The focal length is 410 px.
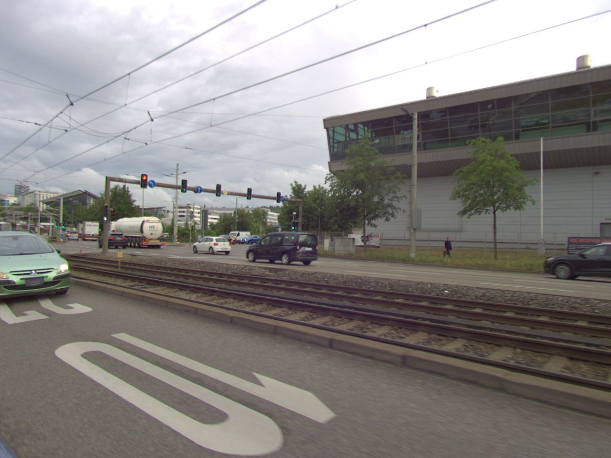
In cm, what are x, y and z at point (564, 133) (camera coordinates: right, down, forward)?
(2297, -829, 3634)

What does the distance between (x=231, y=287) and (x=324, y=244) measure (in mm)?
10491

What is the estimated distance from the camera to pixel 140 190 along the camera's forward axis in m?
29.9

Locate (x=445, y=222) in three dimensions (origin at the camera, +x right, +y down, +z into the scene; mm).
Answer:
(15962, -766, 46560)

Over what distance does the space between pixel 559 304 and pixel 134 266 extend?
1916 cm

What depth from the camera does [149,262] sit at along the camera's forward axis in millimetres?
22769

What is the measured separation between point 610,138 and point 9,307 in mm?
42013

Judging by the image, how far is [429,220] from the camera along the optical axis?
47.7m

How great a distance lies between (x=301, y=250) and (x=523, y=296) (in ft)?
41.4

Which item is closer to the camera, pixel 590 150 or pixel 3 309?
pixel 3 309

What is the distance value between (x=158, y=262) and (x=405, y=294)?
51.0 feet

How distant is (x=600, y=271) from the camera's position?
57.4ft

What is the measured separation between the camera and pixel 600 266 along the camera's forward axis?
57.4ft

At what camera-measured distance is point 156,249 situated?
42.5 metres

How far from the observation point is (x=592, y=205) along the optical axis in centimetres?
3840

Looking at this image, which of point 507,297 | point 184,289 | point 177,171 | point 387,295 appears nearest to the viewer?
point 507,297

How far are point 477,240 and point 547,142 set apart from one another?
39.2 ft

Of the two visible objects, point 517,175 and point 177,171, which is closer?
point 517,175

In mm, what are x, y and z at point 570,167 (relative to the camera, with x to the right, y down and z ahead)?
(25541, -5753, 39458)

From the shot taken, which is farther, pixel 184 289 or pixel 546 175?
pixel 546 175

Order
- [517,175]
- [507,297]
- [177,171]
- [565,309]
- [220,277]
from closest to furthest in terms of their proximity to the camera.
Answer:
[565,309] → [507,297] → [220,277] → [517,175] → [177,171]

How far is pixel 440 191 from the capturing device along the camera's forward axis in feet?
155

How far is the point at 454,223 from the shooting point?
151 feet
